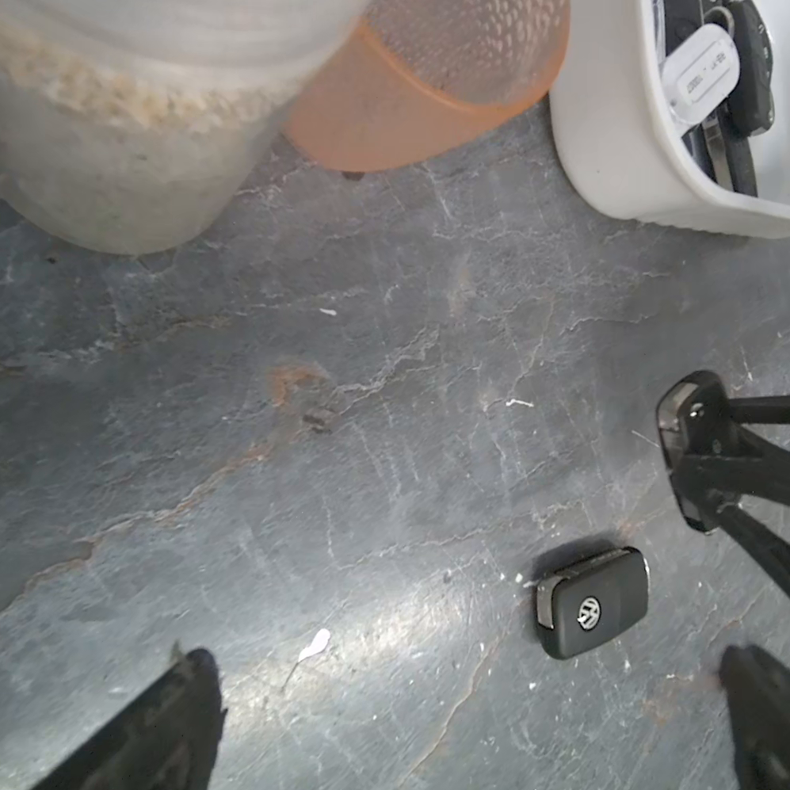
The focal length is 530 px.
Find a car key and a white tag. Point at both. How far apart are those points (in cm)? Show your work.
Car key: pixel (589, 600), depth ~ 22.9 cm
White tag: pixel (700, 72), depth ~ 23.8 cm
Gap across the image ~ 22.4 cm
Depth gap = 23.8 - 22.9 = 0.9 cm
Total distance = sqrt(gap across the image**2 + depth gap**2) = sqrt(22.4**2 + 0.9**2) = 22.4 cm
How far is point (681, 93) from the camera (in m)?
0.23
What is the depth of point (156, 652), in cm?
15.2
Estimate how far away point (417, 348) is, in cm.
20.3
